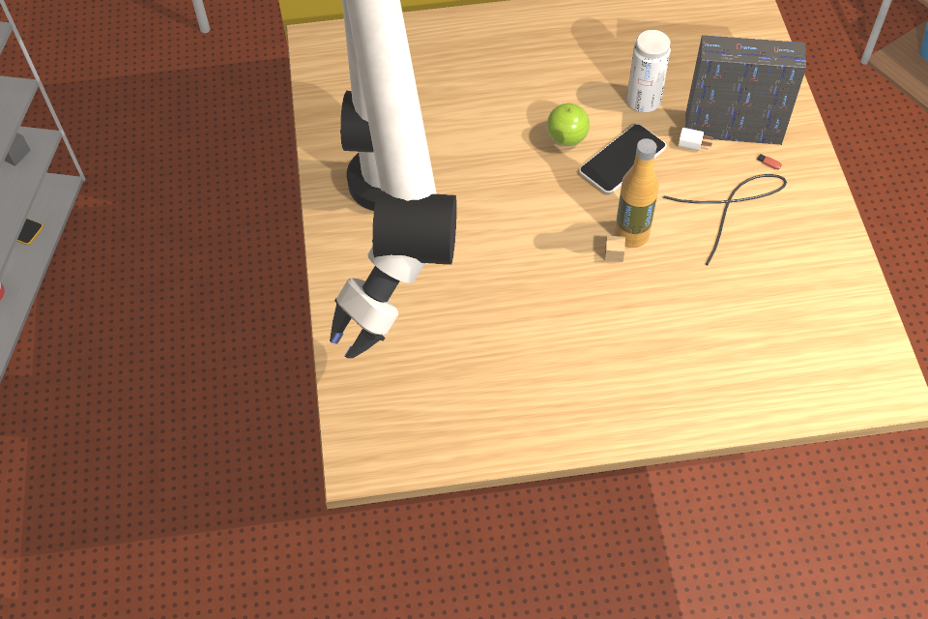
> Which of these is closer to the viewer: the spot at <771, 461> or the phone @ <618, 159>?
the phone @ <618, 159>
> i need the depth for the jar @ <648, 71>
2.10 m
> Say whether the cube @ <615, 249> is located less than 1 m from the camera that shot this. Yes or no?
no
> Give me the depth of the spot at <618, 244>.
2.00 m
